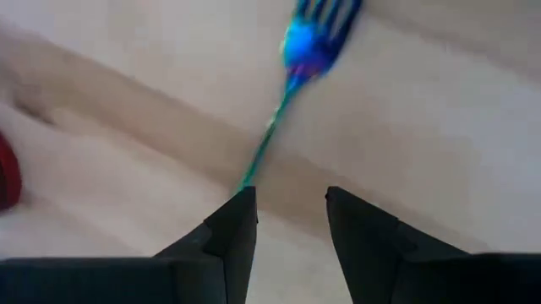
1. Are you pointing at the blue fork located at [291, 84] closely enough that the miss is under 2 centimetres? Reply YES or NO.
NO
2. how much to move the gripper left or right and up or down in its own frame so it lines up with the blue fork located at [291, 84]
Left: 0.1 centimetres and up: 4.2 centimetres
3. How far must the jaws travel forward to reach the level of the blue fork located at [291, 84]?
About 2.3 centimetres
